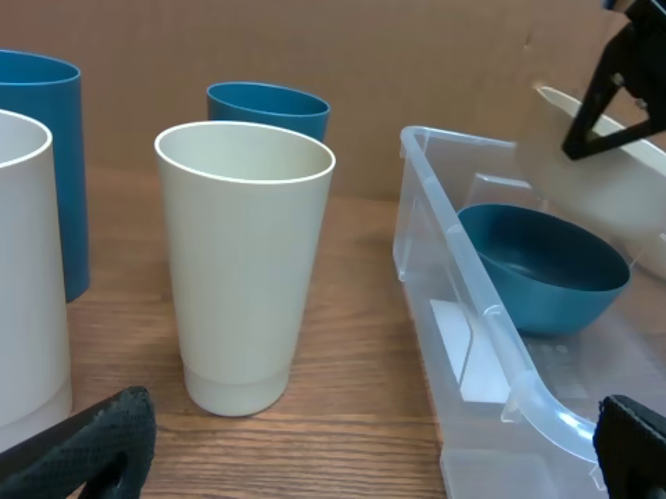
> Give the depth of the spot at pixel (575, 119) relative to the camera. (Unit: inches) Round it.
I'd say 12 in.
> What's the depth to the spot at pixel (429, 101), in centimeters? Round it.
It's 56 cm away.
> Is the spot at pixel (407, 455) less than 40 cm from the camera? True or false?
True.
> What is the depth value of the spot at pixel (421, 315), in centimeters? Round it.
Its depth is about 38 cm.
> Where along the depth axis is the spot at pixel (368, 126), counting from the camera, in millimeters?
About 575 mm from the camera.
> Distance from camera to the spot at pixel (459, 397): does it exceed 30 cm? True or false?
False.
